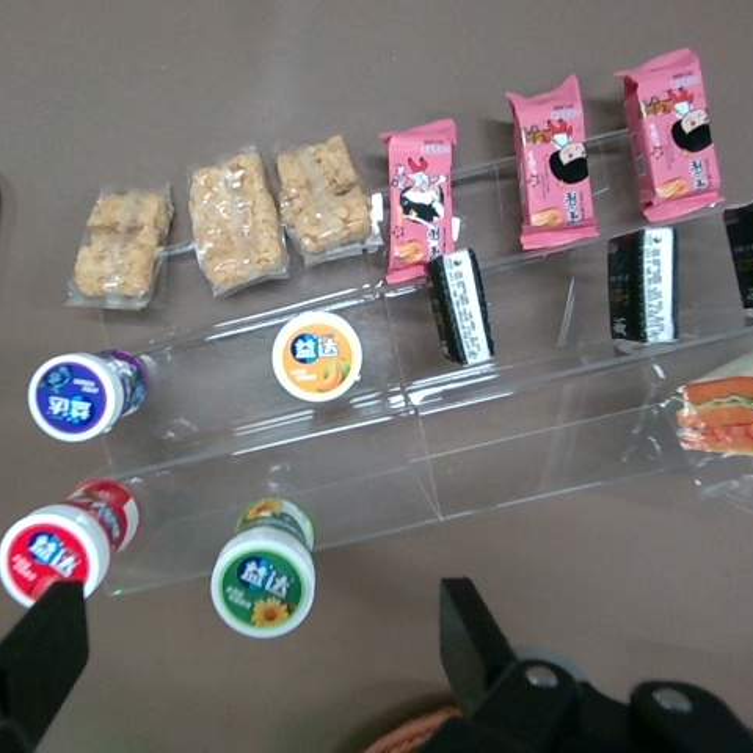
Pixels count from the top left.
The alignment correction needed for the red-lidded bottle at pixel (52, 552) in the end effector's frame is 125 millimeters to the left and 60 millimeters down.
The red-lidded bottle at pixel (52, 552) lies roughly 208 millimeters from the fingertips.
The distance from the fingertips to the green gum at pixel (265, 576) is 167 millimeters.
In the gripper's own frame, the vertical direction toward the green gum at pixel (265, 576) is down.
